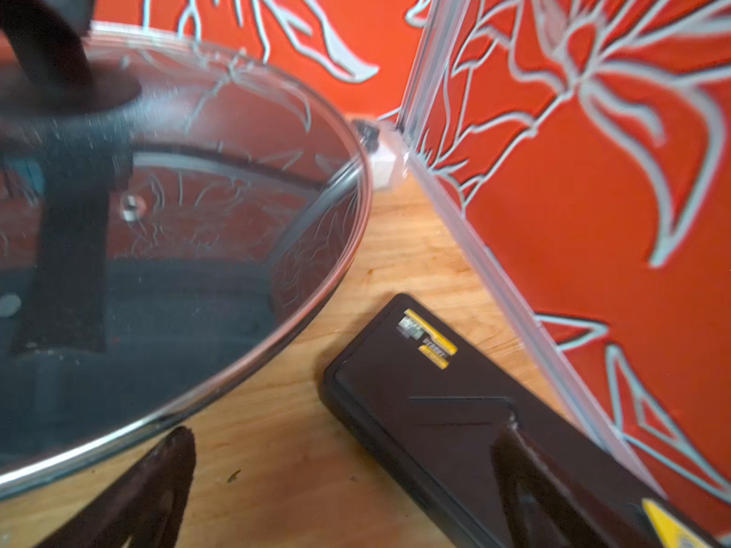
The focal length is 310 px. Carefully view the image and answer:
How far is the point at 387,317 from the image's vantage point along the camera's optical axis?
0.20 metres

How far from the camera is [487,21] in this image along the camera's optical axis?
1.175 feet

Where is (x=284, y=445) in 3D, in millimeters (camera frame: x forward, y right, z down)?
(166, -45, 87)

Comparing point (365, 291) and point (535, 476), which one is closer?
point (535, 476)

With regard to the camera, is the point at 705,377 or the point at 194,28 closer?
the point at 705,377

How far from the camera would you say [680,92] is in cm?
22.0

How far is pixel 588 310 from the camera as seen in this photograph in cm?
29.3

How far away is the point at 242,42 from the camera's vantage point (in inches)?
15.16

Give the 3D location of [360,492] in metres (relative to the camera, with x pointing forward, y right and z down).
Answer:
(0.162, -0.004, 0.106)

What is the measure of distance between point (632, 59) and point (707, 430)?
0.25 meters

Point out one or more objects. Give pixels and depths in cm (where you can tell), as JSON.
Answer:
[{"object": "black handle", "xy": [56, 62]}, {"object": "flat black case", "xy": [438, 403], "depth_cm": 17.8}]

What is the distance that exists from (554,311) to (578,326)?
0.98 inches

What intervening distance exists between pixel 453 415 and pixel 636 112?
253 millimetres

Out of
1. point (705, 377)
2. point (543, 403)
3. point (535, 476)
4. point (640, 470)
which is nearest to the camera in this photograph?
point (535, 476)

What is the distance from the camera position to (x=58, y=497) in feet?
0.42

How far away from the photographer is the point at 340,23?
41.3 centimetres

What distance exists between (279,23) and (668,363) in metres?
0.52

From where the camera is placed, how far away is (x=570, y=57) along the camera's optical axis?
28.1 centimetres
